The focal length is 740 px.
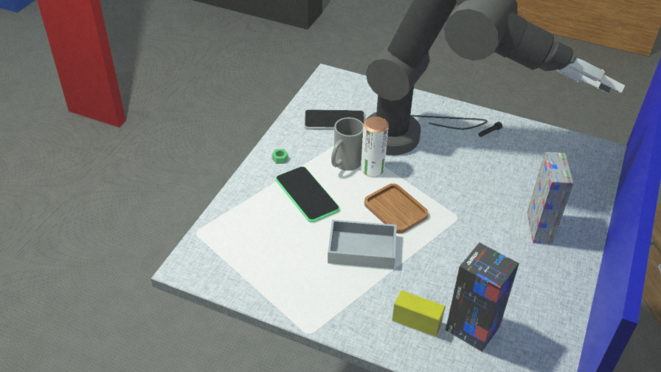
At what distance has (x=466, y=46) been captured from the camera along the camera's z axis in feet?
4.381

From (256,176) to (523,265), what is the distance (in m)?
0.602

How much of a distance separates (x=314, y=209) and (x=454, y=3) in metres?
0.504

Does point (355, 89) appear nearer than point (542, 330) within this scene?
No

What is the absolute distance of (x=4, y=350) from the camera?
2.308 m

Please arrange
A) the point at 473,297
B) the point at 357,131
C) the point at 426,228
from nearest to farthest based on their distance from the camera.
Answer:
the point at 473,297
the point at 426,228
the point at 357,131

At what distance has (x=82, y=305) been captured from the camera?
2.437 meters

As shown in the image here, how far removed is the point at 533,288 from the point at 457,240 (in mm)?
181

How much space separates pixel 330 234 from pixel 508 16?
534mm

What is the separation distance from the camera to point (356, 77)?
191.6 centimetres

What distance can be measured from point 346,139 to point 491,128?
387mm

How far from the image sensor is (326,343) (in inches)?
52.03

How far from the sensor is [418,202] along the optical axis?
5.146 ft

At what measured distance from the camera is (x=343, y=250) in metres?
1.477

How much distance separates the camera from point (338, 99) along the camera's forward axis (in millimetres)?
1845

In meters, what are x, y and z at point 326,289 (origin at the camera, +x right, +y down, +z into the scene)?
(-0.008, 0.198, 1.409)

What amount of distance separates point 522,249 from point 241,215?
58.3cm

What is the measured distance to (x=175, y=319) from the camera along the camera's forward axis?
2406mm

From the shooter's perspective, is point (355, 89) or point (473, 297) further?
point (355, 89)

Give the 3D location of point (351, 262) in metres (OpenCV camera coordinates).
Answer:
(0.041, 0.150, 1.448)

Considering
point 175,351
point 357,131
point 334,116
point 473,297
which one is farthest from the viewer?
point 175,351

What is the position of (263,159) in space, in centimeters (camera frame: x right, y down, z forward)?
(-15.2, -6.1, 167.7)

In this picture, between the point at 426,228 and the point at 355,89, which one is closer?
the point at 426,228
